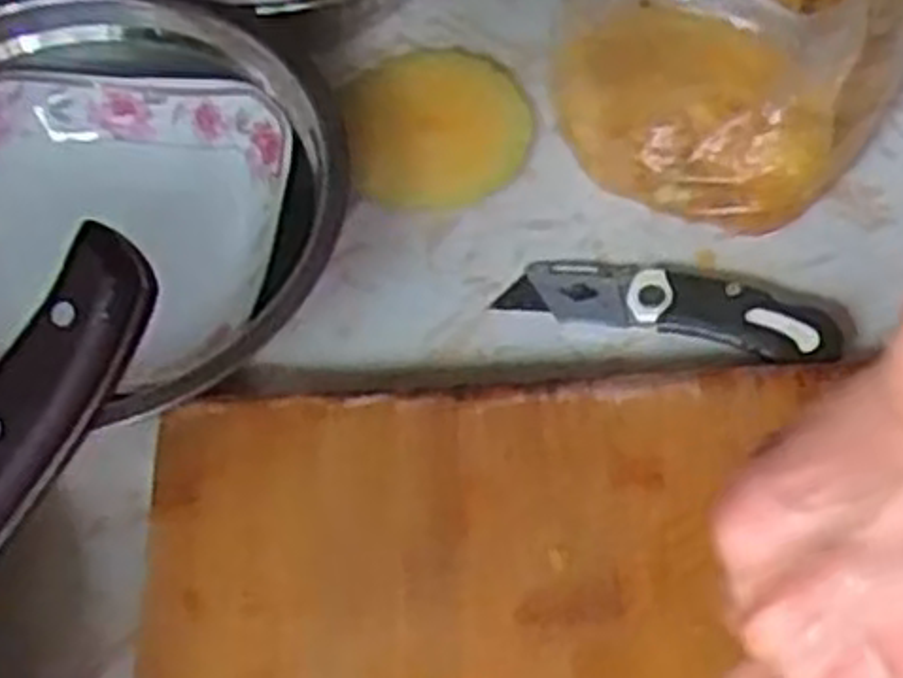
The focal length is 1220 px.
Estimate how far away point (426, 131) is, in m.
0.543
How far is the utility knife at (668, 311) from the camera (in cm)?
50.4
